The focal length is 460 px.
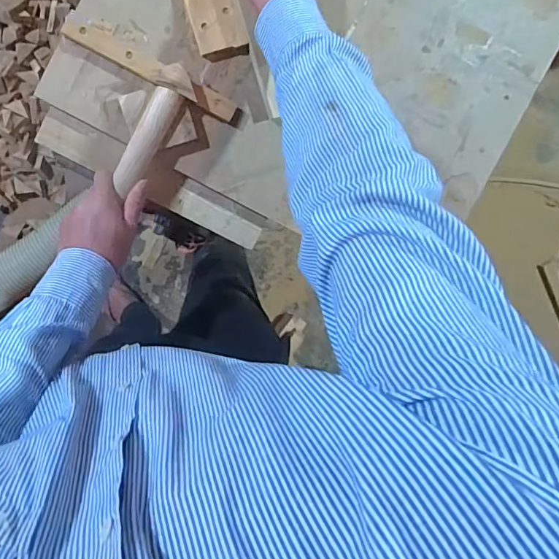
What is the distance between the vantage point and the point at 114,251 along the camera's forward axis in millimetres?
527

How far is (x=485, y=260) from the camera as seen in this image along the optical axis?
0.345 metres

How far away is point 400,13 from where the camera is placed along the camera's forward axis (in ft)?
2.031

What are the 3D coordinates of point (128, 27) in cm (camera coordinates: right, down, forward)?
(-19.6, -32.7, 52.0)

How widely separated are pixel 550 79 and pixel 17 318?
2068 millimetres

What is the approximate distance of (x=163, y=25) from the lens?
0.534 meters

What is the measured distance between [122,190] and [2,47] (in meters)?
0.856

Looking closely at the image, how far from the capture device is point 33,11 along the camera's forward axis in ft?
3.101

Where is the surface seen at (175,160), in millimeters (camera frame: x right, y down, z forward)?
(-147, -165, 600)

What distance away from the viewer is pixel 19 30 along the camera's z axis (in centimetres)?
96.9

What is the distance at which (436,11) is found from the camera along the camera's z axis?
24.92 inches

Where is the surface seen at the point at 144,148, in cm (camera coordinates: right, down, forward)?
(-17.3, -16.6, 54.0)

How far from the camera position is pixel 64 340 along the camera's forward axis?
0.467 m

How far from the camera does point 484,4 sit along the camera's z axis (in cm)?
64.9
